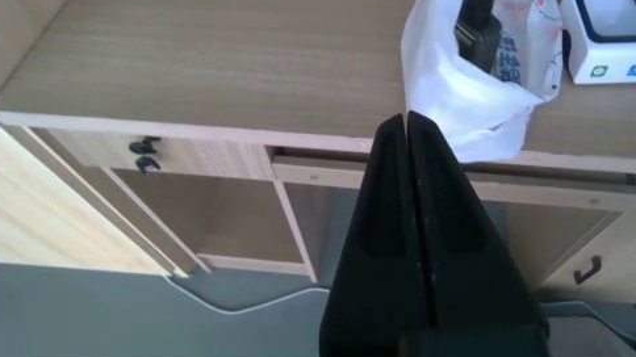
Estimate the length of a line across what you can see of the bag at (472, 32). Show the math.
Real size ≈ 19.1 cm
Opposite edges: (402, 32), (561, 32)
Size in the image = 561 − 402 = 159 px
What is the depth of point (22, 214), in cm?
77.6
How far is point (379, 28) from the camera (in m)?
0.589
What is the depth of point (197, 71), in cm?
54.1
